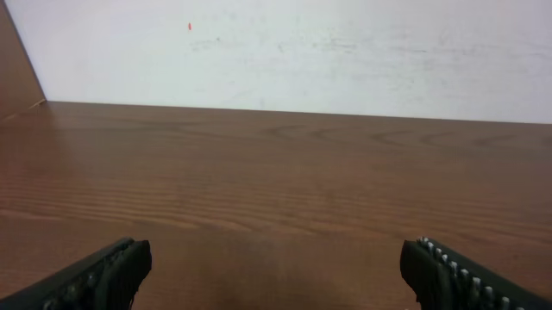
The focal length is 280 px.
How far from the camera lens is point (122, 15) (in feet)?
1.74

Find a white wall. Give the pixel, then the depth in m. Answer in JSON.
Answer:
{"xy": [285, 52], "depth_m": 0.552}

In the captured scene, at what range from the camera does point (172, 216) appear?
1.109ft

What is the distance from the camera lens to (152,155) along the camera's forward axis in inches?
17.76

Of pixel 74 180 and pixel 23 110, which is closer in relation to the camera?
pixel 74 180

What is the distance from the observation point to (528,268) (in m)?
0.29

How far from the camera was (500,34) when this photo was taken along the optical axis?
1.703ft

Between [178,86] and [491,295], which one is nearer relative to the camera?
[491,295]

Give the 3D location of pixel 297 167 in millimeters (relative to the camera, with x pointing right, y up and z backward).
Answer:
(29, -19, -436)

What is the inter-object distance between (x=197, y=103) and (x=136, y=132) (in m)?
0.15

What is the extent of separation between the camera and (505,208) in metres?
0.37

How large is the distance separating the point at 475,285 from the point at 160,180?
15.48 inches

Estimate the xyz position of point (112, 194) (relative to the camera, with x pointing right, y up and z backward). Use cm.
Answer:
(-21.9, -5.2, -36.8)

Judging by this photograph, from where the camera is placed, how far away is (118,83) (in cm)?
59.9

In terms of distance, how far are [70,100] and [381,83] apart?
0.68m

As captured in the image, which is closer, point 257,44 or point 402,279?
point 402,279

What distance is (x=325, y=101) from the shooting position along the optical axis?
1.965 ft

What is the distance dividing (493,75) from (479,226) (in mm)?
378
